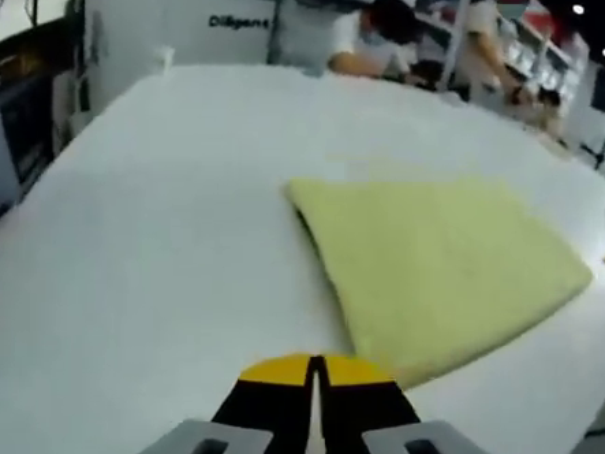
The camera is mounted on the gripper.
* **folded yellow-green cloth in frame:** Yes.
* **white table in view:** Yes.
